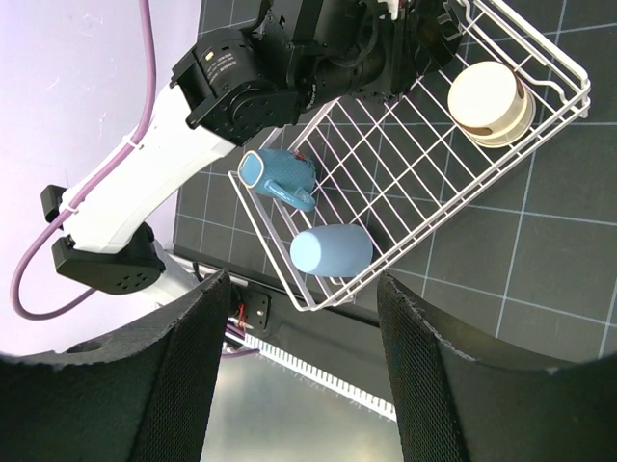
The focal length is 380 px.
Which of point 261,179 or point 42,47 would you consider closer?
point 261,179

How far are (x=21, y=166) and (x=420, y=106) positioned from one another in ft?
2.41

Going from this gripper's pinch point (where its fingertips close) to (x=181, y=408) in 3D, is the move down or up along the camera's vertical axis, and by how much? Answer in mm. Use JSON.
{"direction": "down", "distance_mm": 24}

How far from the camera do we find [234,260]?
2.591ft

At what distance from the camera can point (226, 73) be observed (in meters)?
0.29

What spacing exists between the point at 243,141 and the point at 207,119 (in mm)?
41

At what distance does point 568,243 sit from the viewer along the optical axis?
43.2 cm

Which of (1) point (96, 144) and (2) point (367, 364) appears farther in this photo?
(1) point (96, 144)

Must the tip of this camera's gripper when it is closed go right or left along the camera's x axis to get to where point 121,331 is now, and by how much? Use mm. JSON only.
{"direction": "left", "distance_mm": 39}

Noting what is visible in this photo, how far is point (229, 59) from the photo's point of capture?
295 mm

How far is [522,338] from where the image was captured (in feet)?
1.51

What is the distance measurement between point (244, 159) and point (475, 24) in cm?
36.2

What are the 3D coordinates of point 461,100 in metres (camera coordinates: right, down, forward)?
(0.155, -0.133, 0.384)

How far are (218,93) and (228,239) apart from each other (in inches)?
21.10

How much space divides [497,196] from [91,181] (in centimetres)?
46.4

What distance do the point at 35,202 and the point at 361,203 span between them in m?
0.64

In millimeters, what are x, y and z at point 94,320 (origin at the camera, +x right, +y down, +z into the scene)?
(-503, 209, 876)

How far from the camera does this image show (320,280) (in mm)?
642

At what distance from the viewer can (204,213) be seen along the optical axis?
854 millimetres

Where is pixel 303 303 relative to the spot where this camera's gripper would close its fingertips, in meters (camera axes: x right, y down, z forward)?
(-0.009, 0.111, 0.518)

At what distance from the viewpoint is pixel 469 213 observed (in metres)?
0.50

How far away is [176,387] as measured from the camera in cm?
8.6

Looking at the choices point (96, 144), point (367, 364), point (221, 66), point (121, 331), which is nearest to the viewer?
point (121, 331)

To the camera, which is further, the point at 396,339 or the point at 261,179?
the point at 261,179

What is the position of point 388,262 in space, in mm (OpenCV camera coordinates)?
(114, 46, 551)

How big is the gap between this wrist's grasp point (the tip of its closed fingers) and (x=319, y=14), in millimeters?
227

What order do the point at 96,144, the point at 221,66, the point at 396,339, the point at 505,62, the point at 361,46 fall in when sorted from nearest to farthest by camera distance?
the point at 396,339 < the point at 221,66 < the point at 361,46 < the point at 505,62 < the point at 96,144
